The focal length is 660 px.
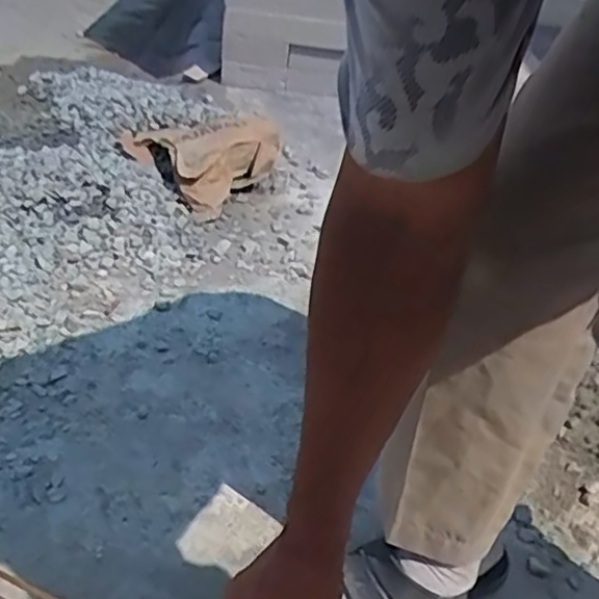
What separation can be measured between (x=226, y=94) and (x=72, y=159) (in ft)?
1.968

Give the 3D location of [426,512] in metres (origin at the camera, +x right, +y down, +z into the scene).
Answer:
(0.135, 0.225, 0.701)

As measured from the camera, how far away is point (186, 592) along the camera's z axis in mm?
761

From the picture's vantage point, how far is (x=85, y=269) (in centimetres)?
120.1

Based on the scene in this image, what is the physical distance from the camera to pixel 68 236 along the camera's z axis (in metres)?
1.252

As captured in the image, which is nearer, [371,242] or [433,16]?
[433,16]

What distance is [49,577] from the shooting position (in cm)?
74.4

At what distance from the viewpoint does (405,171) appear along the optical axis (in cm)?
35.6

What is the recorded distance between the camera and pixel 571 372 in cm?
60.1

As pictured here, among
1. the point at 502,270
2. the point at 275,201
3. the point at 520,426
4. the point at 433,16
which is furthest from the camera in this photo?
the point at 275,201

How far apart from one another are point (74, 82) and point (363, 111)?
5.669 ft

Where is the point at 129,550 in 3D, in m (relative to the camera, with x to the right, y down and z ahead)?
(-0.206, 0.305, 0.793)

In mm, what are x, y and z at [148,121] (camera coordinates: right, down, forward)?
(-380, -447, 1668)

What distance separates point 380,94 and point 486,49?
53mm

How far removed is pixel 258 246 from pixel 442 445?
77.7cm

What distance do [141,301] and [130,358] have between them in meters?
0.149

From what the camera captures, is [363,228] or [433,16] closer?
[433,16]

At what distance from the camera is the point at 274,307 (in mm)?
1197

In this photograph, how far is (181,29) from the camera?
255.1 centimetres

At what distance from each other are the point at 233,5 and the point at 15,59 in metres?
0.794

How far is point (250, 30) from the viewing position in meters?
1.821

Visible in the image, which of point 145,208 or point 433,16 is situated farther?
point 145,208

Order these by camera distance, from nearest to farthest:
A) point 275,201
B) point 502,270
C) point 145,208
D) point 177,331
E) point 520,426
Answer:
point 502,270
point 520,426
point 177,331
point 145,208
point 275,201
